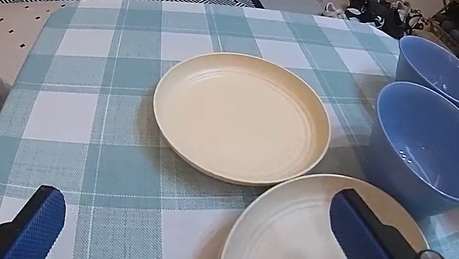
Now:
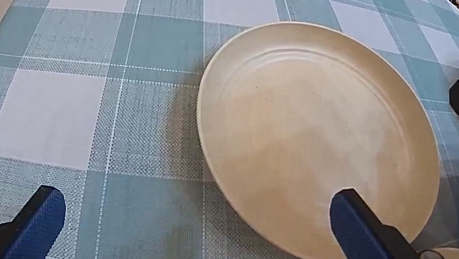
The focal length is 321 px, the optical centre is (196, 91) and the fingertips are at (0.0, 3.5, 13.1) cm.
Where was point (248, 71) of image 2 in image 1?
[188, 85]
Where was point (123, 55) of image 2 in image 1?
[109, 81]
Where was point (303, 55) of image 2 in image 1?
[228, 74]
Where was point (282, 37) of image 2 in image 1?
[212, 62]
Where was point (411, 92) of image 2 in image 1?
[312, 92]
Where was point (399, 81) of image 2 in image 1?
[303, 85]
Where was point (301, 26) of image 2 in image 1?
[226, 55]
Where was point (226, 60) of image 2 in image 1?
[172, 79]
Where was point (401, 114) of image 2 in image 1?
[306, 107]
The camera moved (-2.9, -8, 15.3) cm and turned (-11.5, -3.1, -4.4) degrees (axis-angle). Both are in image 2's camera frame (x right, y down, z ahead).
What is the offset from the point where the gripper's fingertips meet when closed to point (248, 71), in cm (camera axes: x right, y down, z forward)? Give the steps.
Same point in image 1: (188, 85)
Lens distortion: small
Corrected for the turn = (188, 85) rotated by (11.5, 3.1, 4.4) degrees = (208, 20)
Parallax in y = 20 - 71 = -51 px
Pixels from centre = 20 - 91 = -71 px
Depth = (focal length * move down - pixels from centre * move ahead) / parallax = (321 * (-8) - (-71) * 15.3) / (-51) = (-2568 - (-1086.3)) / (-51) = -1481.7 / (-51) = 29.1 cm
Right of the camera = (x - centre x) * depth / focal length = (248 - 196) * 29.1 / 321 = 4.7 cm
Down from the camera = (y - centre y) * depth / focal length = (71 - 91) * 29.1 / 321 = -1.8 cm
Offset = (right, down, depth) - fingertips = (4.7, -1.8, 29.1) - (0.0, 3.5, 13.1) = (4.7, -5.3, 16.0) cm
Between the fingers? no
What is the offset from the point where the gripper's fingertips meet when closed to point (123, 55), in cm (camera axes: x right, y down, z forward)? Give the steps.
Same point in image 1: (109, 81)
Lens distortion: small
Corrected for the turn = (109, 81) rotated by (11.5, 3.1, 4.4) degrees = (129, 10)
Parallax in y = 10 - 55 = -45 px
Pixels from centre = 10 - 91 = -81 px
Depth = (focal length * move down - pixels from centre * move ahead) / parallax = (321 * (-8) - (-81) * 15.3) / (-45) = (-2568 - (-1239.3)) / (-45) = -1328.7 / (-45) = 29.5 cm
Right of the camera ≈ -6.9 cm
Down from the camera ≈ -3.4 cm
Offset = (right, down, depth) - fingertips = (-6.9, -3.4, 29.5) - (0.0, 3.5, 13.1) = (-6.9, -6.9, 16.4) cm
Between the fingers? no
